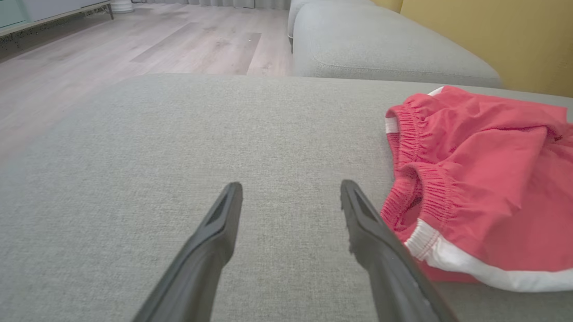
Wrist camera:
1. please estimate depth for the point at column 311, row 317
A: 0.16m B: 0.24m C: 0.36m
A
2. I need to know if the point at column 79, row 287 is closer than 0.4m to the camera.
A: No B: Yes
B
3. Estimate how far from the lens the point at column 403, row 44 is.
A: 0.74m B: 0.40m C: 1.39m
A
